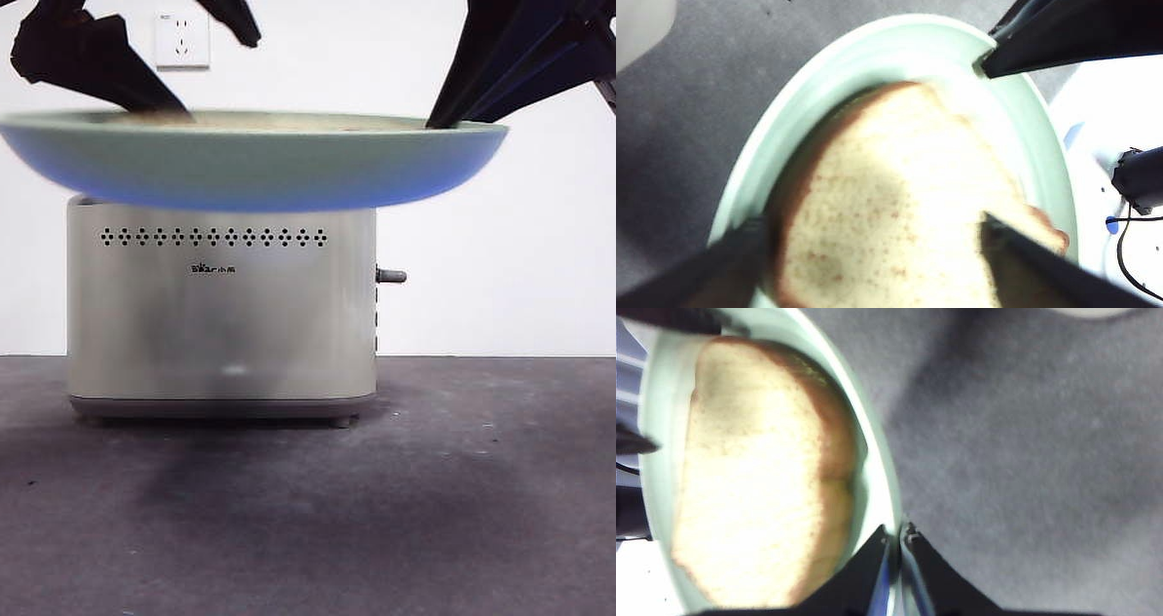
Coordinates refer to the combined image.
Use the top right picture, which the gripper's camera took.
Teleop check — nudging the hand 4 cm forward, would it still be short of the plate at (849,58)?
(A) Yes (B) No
(B) No
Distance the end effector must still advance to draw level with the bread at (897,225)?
0.007 m
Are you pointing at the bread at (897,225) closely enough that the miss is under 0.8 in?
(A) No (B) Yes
(B) Yes
